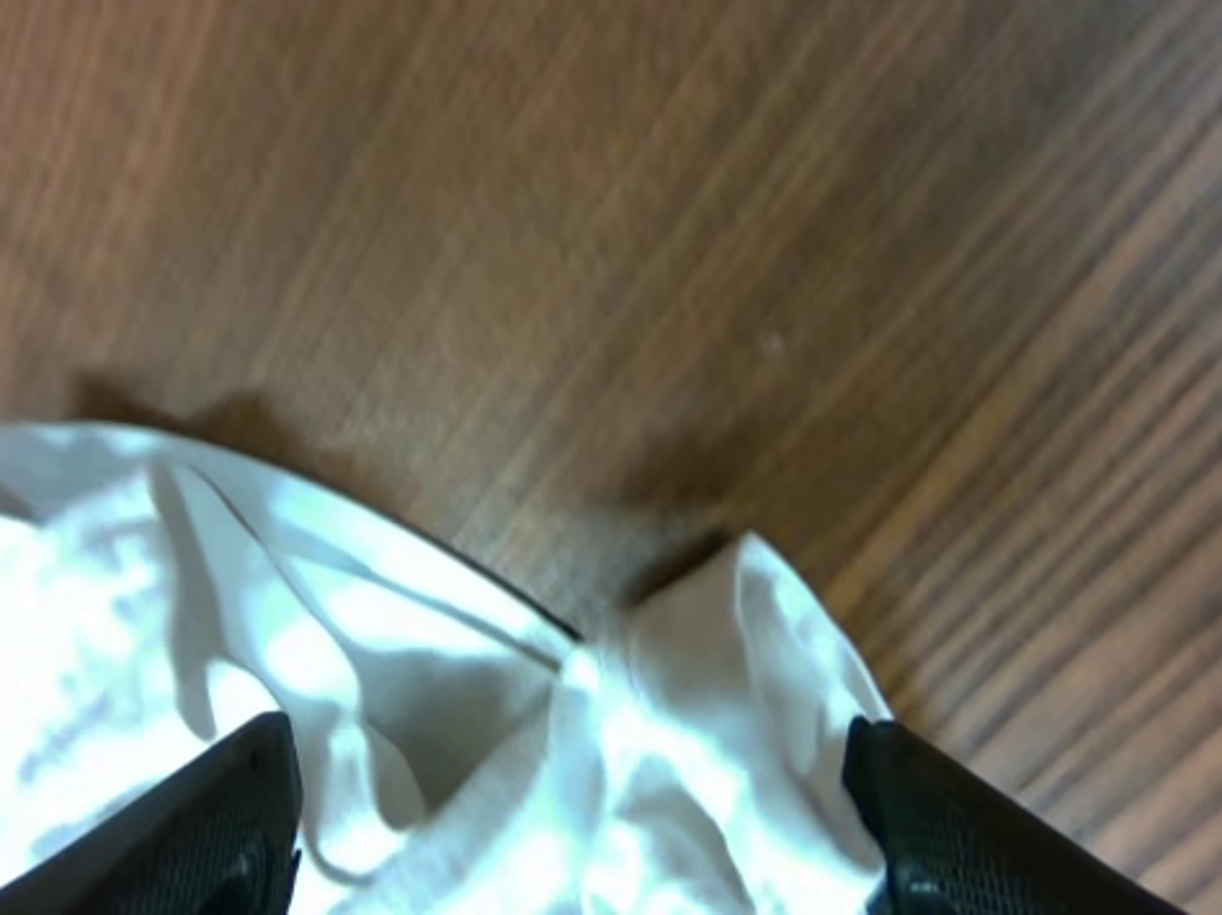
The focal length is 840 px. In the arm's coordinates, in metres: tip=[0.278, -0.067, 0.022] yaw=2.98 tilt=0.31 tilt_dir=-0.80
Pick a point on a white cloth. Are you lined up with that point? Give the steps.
White cloth: pixel (550, 774)
Where the gripper would land: (617, 690)
Offset right in the picture ≈ -0.009 m
Offset up in the picture ≈ -0.014 m
Picture right, in the arm's axes = (cos(yaw), sin(yaw)) = (cos(2.98), sin(2.98)) = (-0.987, 0.161)
Picture up, in the arm's axes = (-sin(yaw), cos(yaw)) = (-0.161, -0.987)
Move = offset right * picture right + offset up * picture up = -0.009 * (-0.987, 0.161) + (-0.014) * (-0.161, -0.987) = (0.011, 0.012) m
Target = tip + move = (0.278, -0.067) + (0.011, 0.012) = (0.289, -0.055) m
Distance to move = sqrt(0.011^2 + 0.012^2) = 0.016 m
Lined up (within 0.02 m)? 0.016 < 0.02, so yes
